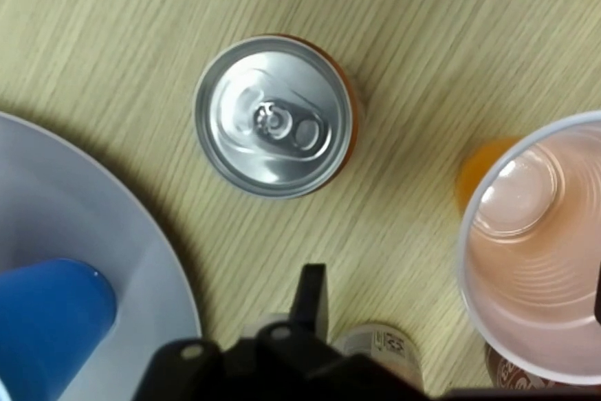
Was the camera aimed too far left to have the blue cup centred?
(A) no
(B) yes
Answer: A
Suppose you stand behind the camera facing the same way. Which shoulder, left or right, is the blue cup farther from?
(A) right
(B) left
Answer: A
